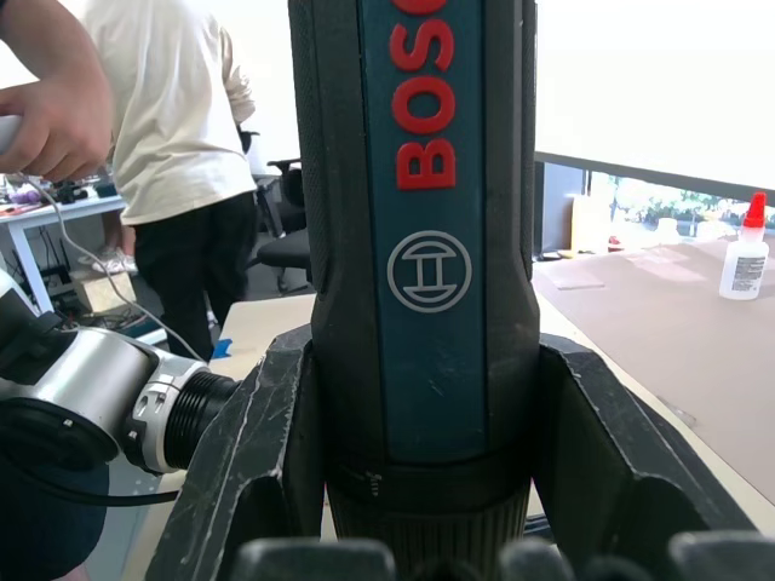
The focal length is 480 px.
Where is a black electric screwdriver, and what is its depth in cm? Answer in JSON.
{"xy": [415, 90], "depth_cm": 6.1}
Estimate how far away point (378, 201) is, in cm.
6.4
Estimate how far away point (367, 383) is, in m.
0.071
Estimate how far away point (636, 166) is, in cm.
108.4
